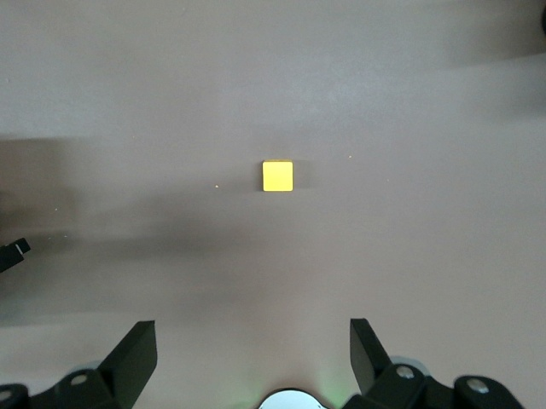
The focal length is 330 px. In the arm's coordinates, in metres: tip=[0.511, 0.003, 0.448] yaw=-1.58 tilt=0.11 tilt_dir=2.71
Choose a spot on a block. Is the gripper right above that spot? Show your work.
Block: at (277, 175)
Going straight down, the gripper lands at: (276, 189)
Offset right in the image: about 0.002 m
Offset up in the image: about 0.024 m
Image right, in the arm's axes = (cos(yaw), sin(yaw)) = (cos(-1.58), sin(-1.58)) = (-0.009, -1.000)
Image up, in the arm's axes = (-sin(yaw), cos(yaw)) = (1.000, -0.009)
Move = offset right * image right + offset up * image up = 0.002 * (-0.009, -1.000) + 0.024 * (1.000, -0.009) = (0.024, -0.002) m
Target = tip + move = (0.511, 0.003) + (0.024, -0.002) = (0.535, 0.001) m
Distance to move = sqrt(0.024^2 + (-0.002)^2) = 0.024 m
Lined up (within 0.02 m)? 0.024 >= 0.02, so no
